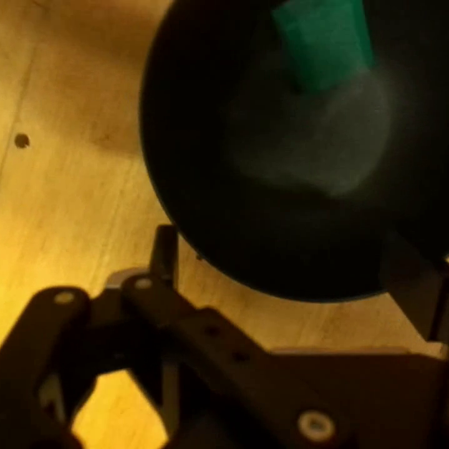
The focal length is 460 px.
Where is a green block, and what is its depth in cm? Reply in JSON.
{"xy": [328, 43], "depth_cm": 25.7}
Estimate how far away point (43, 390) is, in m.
0.083
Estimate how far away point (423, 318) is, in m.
0.138
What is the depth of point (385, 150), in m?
0.275
